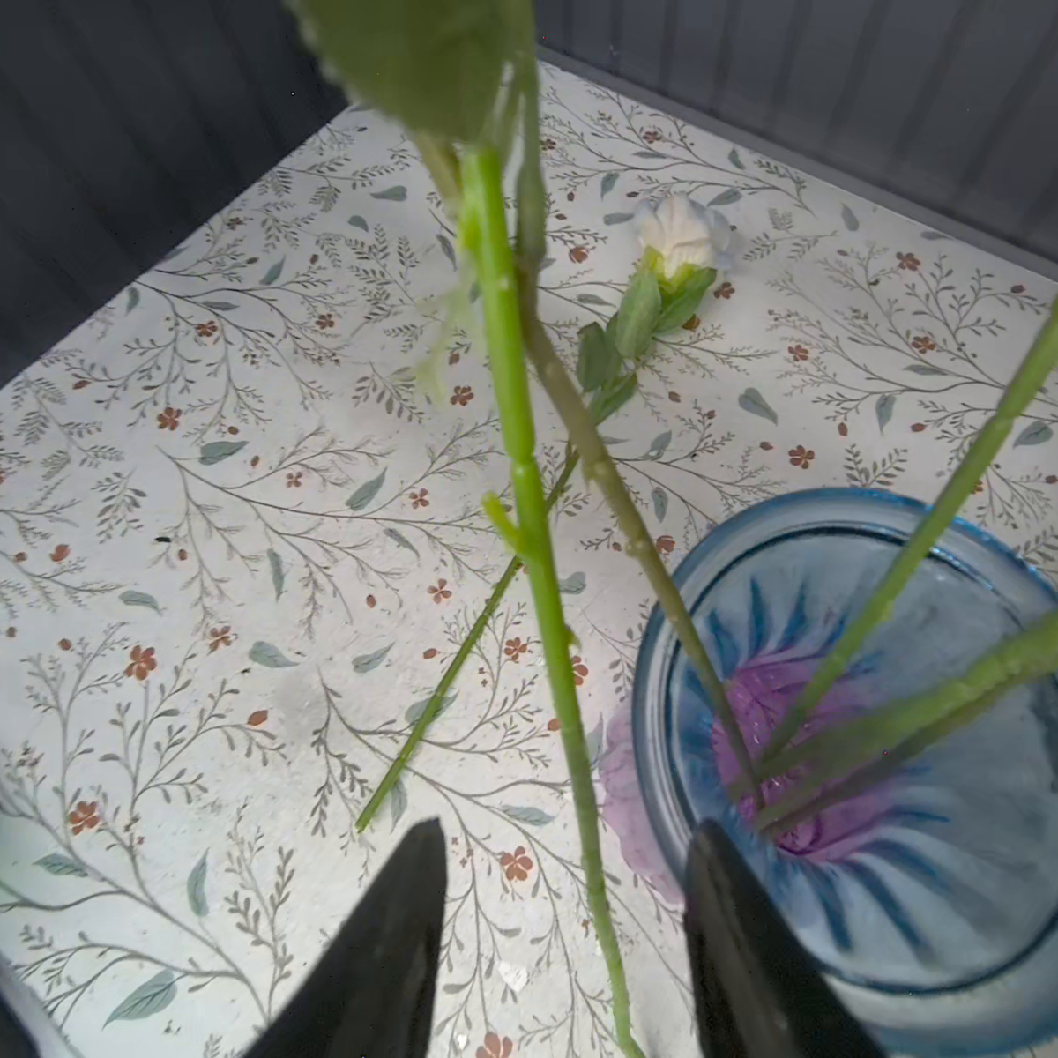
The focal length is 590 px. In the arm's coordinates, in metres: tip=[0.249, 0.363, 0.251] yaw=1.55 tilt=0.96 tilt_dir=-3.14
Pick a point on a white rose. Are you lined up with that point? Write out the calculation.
White rose: pixel (677, 234)
Spot straight below the gripper: (578, 852)
Error right in the image ≈ 0.075 m
Error up in the image ≈ 0.350 m
Image right, in the arm's axes = (cos(yaw), sin(yaw)) = (cos(1.55), sin(1.55)) = (0.021, 1.000)
Image up, in the arm's axes = (-sin(yaw), cos(yaw)) = (-1.000, 0.021)
Move = error right × image right + error up × image up = 0.075 × (0.021, 1.000) + 0.350 × (-1.000, 0.021) = (-0.348, 0.082) m
Goal = tip + move = (0.249, 0.363) + (-0.348, 0.082) = (-0.099, 0.445) m
Length of the move = √((-0.348)² + 0.082²) = 0.358 m
Lined up (within 0.02 m)? 0.358 ≥ 0.02, so no
